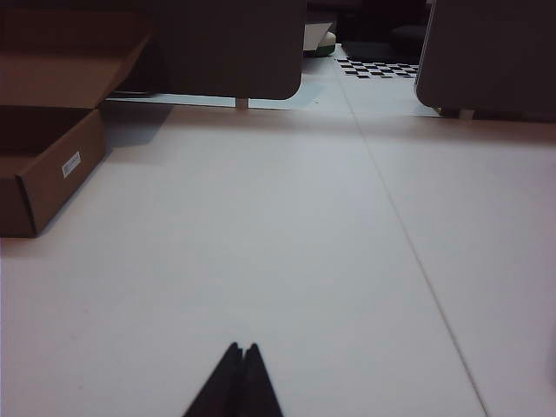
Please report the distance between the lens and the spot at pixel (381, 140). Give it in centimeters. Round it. about 61 centimeters
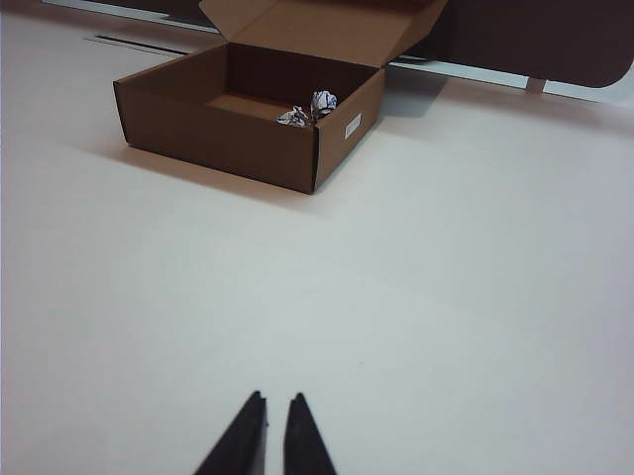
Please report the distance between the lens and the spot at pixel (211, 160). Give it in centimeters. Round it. about 42 centimeters
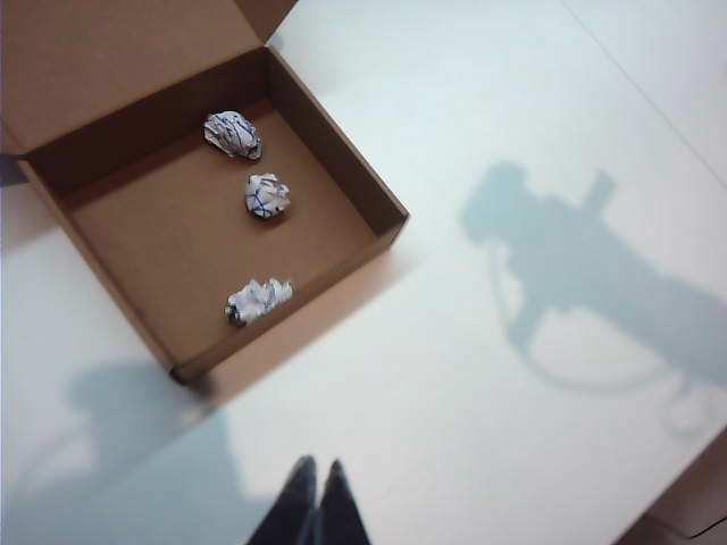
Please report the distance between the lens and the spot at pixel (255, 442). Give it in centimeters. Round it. about 38 centimeters
